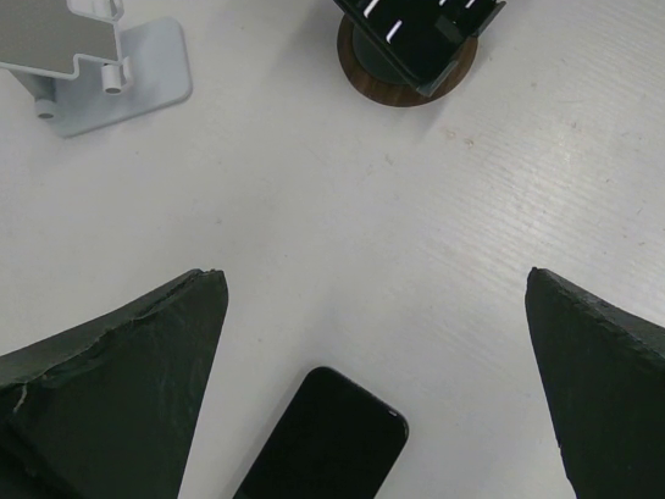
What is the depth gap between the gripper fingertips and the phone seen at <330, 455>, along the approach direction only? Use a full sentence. The approach depth from the fingertips to the phone seen at <330, 455> is about 7 mm.
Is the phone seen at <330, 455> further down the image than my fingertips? Yes.
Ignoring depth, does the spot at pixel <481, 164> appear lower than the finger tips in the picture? No.
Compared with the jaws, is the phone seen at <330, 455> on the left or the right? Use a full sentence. For alignment with the phone seen at <330, 455>, the direction of travel is left.
